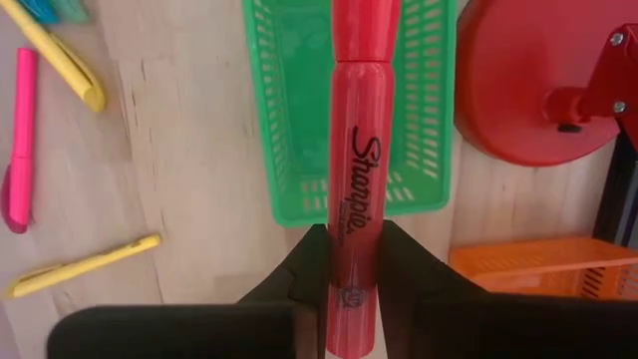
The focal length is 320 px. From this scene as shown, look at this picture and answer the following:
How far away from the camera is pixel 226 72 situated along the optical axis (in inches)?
9.01

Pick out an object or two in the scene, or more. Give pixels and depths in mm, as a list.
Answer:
- red marker (356, 159): 82 mm

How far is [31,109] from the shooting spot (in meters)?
0.225

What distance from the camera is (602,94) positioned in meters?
0.186

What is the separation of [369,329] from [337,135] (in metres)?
0.058

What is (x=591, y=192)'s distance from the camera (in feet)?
0.912

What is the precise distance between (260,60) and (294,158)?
8.5 centimetres

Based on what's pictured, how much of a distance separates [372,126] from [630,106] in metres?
0.183

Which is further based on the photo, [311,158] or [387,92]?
[311,158]

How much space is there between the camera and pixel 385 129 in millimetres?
81

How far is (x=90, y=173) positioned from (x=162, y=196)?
5.6cm

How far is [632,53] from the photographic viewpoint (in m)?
0.173

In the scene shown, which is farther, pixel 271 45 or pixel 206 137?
pixel 206 137

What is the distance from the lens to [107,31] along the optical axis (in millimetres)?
216

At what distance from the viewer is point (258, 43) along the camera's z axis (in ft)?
0.569

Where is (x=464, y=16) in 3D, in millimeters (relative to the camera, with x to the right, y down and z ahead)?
(103, -115, 223)

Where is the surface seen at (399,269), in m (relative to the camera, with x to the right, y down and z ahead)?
(0.019, 0.020, 0.072)

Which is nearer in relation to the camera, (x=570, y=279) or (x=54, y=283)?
(x=54, y=283)
